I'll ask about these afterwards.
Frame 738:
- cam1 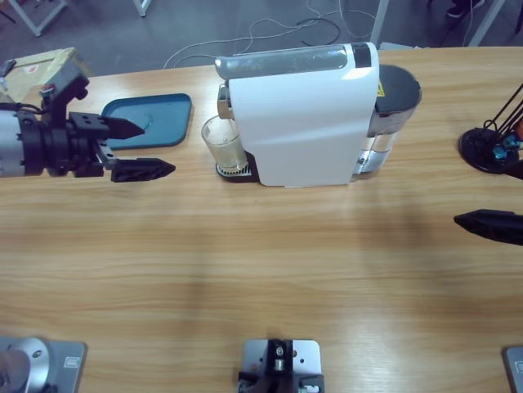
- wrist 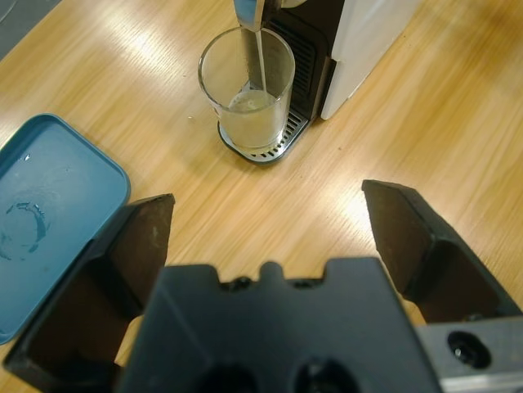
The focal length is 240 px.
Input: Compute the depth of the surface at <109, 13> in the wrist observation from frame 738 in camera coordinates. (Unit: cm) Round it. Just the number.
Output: 32
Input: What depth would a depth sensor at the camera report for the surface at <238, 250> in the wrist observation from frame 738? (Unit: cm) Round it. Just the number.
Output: 26
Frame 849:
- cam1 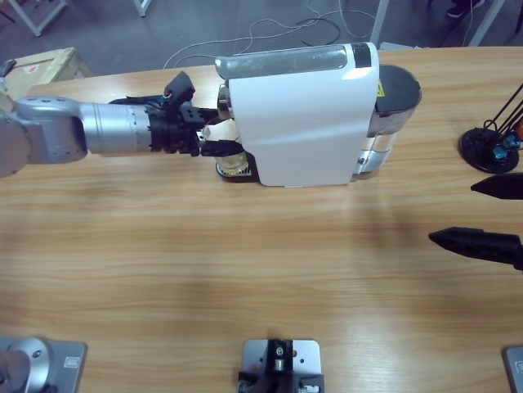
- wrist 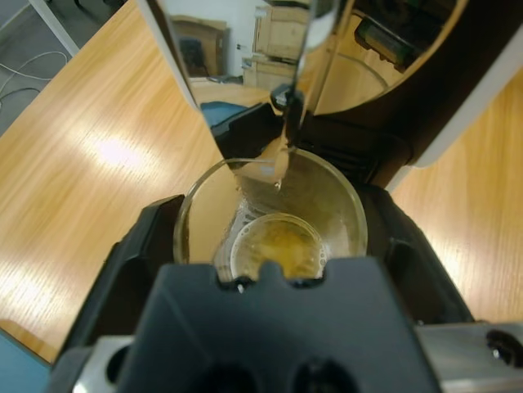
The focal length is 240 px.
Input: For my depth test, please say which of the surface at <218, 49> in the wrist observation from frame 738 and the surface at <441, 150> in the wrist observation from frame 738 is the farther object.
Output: surface at <441, 150> in the wrist observation from frame 738
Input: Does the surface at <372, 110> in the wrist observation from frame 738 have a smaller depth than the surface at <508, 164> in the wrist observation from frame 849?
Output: No.
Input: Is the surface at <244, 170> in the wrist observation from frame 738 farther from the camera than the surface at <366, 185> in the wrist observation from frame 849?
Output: Yes.
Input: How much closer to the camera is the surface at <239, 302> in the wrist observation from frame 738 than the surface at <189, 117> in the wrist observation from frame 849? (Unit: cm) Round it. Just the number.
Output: 21
